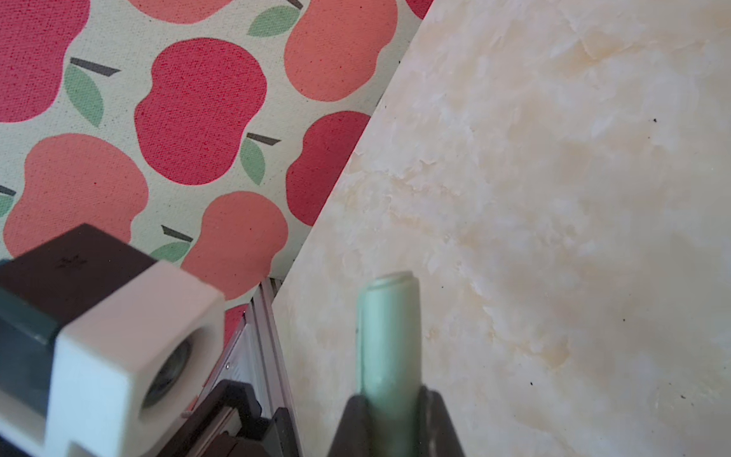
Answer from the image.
Q1. Tell me the depth offset from point (559, 271) to point (305, 429).
A1. 20.6 cm

Q2. Point (447, 267) farther than point (121, 425) by?
A2. 27.4 cm

Q3. Say the depth of point (675, 378).
A3. 22.0 cm

Q4. What's the distance between point (119, 82) and point (675, 378)?
A4. 57.2 cm

Q5. Q: distance between point (121, 425) and point (559, 271)?
A5. 26.1 cm

Q6. What distance is point (245, 16) from the camera at?
A6. 50.3 cm

